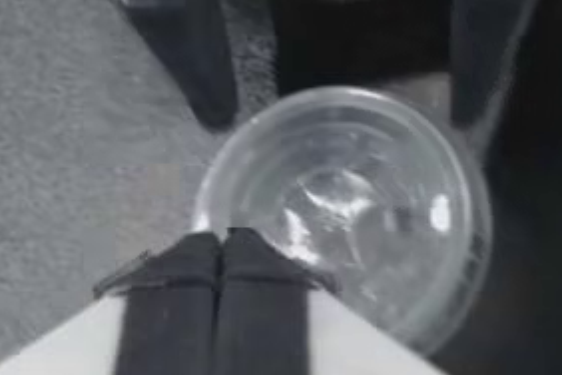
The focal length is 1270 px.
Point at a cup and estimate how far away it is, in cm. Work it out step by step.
Position in the image: (361, 220)
Opposite edges: (236, 131), (484, 267)
Apparent size = √((484 − 236)² + (267 − 131)²) = 283 px
Actual size ≈ 4.5 cm
Depth = focal length × actual size ÷ apparent size = 1270 × 4.5 ÷ 283 = 20.2 cm
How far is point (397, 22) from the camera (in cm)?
23.5
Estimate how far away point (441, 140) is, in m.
0.19
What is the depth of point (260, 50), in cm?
24.4
